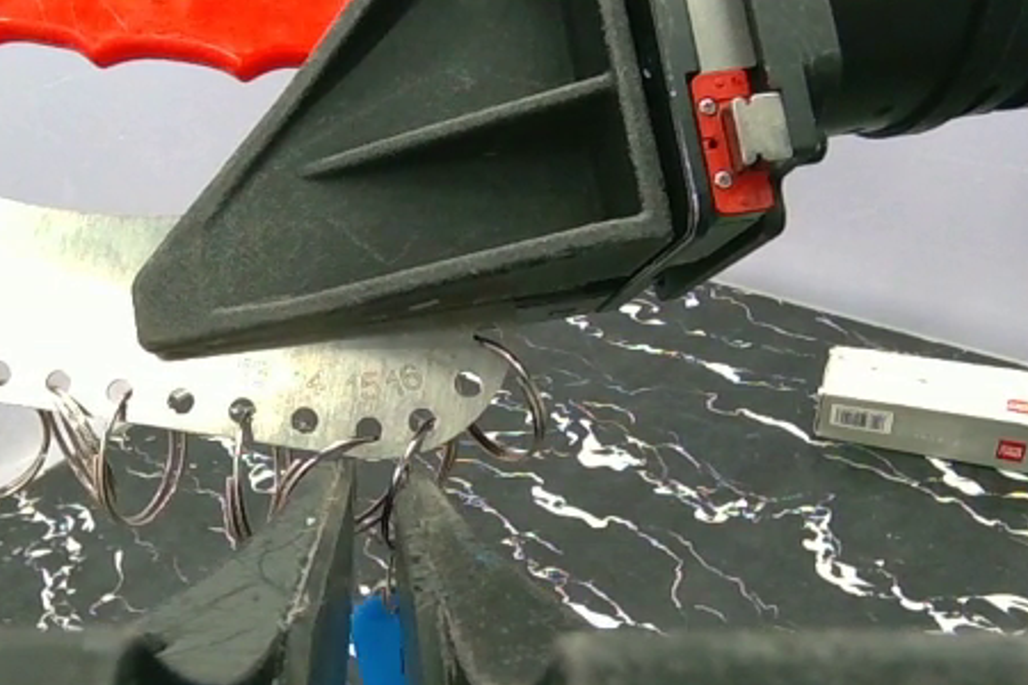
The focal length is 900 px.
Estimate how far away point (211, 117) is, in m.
0.663
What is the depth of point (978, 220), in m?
0.602
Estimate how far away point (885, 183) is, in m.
0.637
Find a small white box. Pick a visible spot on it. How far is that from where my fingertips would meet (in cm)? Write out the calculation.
Where the fingertips would meet: at (372, 487), depth ≈ 14.9 cm
Small white box: at (981, 414), depth ≈ 48.8 cm
Ahead = object depth - fingertip depth = 48.8 - 14.9 = 33.9 cm
Right of the fingertips ≈ 33.1 cm
Down from the fingertips ≈ 0.4 cm
Straight-line distance = sqrt(ahead^2 + right^2 + down^2) = sqrt(33.9^2 + 33.1^2 + 0.4^2) = 47.4 cm
